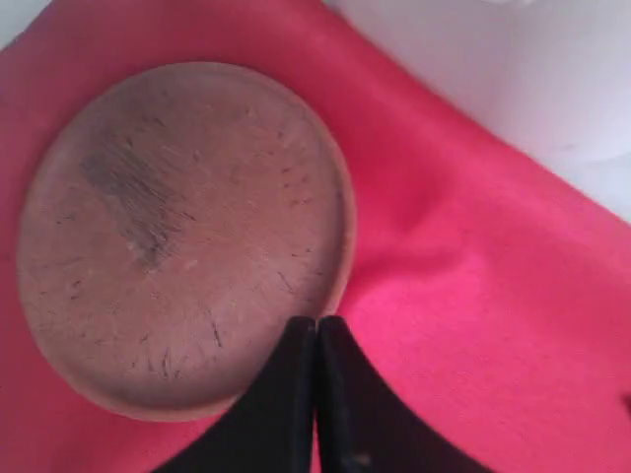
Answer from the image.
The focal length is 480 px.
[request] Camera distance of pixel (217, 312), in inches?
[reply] 7.6 inches
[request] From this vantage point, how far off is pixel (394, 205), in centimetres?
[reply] 19.1 centimetres
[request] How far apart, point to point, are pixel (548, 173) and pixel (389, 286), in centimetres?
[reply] 7.1 centimetres
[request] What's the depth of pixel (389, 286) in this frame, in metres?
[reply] 0.186 metres
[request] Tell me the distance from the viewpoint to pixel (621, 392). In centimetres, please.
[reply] 16.1 centimetres
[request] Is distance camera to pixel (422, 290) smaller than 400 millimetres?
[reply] Yes
